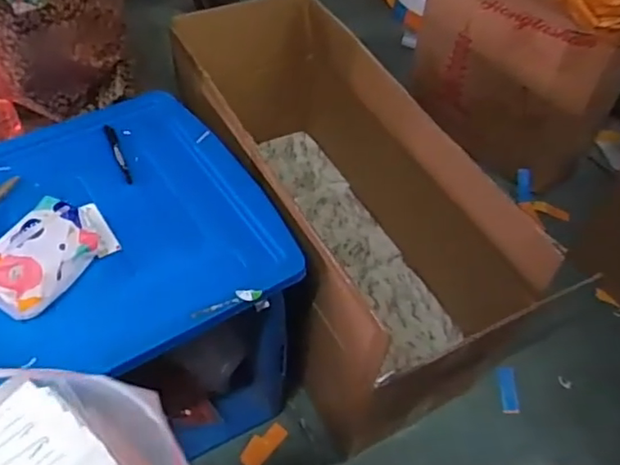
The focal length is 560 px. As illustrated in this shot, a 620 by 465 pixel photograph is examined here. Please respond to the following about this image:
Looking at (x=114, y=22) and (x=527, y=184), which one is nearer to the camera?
(x=114, y=22)

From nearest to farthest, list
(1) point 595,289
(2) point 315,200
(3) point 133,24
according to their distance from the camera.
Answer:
(2) point 315,200 < (1) point 595,289 < (3) point 133,24

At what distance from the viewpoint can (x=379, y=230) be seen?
49.29 inches

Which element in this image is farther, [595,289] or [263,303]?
[595,289]

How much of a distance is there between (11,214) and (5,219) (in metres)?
0.011

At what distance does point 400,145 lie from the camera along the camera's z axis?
3.695ft

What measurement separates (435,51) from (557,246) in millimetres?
908

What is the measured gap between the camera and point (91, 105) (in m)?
0.917

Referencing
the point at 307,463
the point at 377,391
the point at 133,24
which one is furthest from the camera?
the point at 133,24

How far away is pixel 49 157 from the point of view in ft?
2.723

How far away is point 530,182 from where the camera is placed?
150.8 cm

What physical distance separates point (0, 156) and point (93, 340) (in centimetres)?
36.6

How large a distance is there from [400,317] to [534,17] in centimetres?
77.0

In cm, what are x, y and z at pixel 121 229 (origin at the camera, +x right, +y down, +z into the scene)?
(-25.6, -0.4, 76.1)

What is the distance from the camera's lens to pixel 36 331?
652mm

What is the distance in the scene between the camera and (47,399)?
0.275 meters

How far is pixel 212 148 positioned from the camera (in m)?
0.863

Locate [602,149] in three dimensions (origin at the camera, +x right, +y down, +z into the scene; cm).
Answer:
(93.9, -26.7, 180.5)

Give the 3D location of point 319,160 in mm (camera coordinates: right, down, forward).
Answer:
(22, -178, 1379)

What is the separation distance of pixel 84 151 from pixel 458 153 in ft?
1.974

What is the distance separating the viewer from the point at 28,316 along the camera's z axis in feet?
2.148

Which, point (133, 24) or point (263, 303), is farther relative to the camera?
point (133, 24)

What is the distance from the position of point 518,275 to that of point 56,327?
2.131 ft
